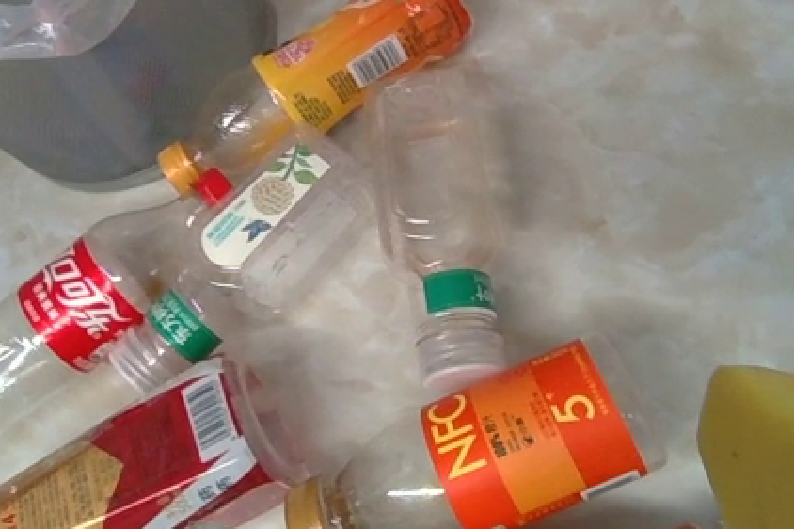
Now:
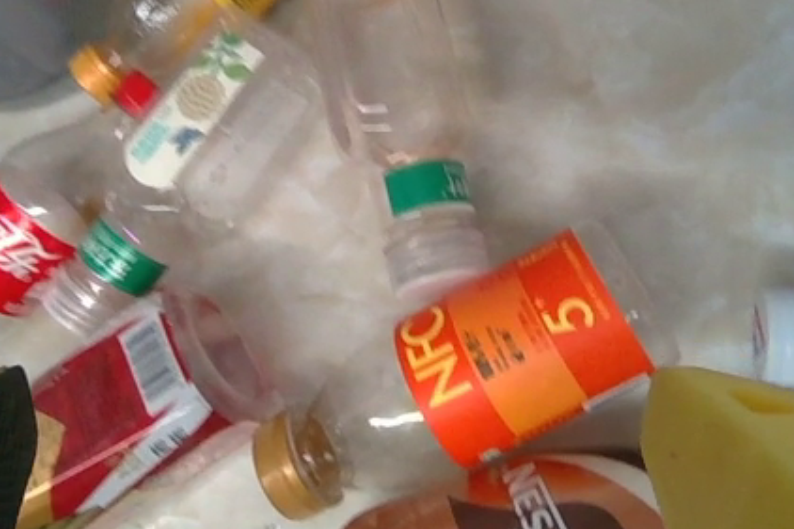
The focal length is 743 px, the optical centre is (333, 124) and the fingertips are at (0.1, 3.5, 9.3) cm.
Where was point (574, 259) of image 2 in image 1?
[581, 362]
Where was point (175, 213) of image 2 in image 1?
[237, 292]
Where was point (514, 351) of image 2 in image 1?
[525, 435]
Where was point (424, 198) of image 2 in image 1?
[455, 300]
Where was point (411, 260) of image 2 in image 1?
[439, 353]
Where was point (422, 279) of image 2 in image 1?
[448, 369]
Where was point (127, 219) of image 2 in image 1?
[195, 292]
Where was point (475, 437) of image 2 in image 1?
[485, 511]
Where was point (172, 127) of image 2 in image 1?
[245, 217]
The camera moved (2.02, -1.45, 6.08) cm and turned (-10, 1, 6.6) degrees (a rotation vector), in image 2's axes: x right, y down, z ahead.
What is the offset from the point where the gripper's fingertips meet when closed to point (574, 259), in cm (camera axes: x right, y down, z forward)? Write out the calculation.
Same point in image 1: (581, 362)
Lens distortion: small
With the camera's turn undone = (581, 362) rotated by (10, -1, -6.6) degrees = (575, 197)
Parallax in y = 197 − 259 = -62 px
Pixels from centre = 197 − 124 = 73 px
Depth = (focal length × move down − pixels from centre × move ahead) / parallax = (743 × (-1.45) − 73 × 6.08) / (-62) = (-1077.35 − 443.84) / (-62) = -1521.19 / (-62) = 24.5 cm
Right of the camera = (x − centre x) × depth / focal length = (574 − 333) × 24.5 / 743 = 7.9 cm
Down from the camera = (y − centre y) × depth / focal length = (259 − 124) × 24.5 / 743 = 4.5 cm
Offset = (right, down, depth) − fingertips = (7.9, 4.5, 24.5) − (0.1, 3.5, 9.3) = (7.8, 1.0, 15.2) cm
Between the fingers? no
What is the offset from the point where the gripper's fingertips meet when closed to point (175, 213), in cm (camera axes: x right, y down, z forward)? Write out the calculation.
Same point in image 1: (237, 292)
Lens distortion: small
With the camera's turn undone = (237, 292) rotated by (10, -1, -6.6) degrees = (238, 170)
Parallax in x = 238 − 175 = 63 px
Pixels from centre = 238 − 333 = -95 px
Depth = (focal length × move right − pixels from centre × move ahead) / parallax = (743 × 2.02 − (-95) × 6.08) / 63 = (1500.86 − (-577.6)) / 63 = 2078.46 / 63 = 33.0 cm
Right of the camera = (x − centre x) × depth / focal length = (175 − 333) × 33.0 / 743 = -7.0 cm
Down from the camera = (y − centre y) × depth / focal length = (213 − 124) × 33.0 / 743 = 4.0 cm
Offset = (right, down, depth) − fingertips = (-7.0, 4.0, 33.0) − (0.1, 3.5, 9.3) = (-7.1, 0.5, 23.7) cm
Between the fingers? no
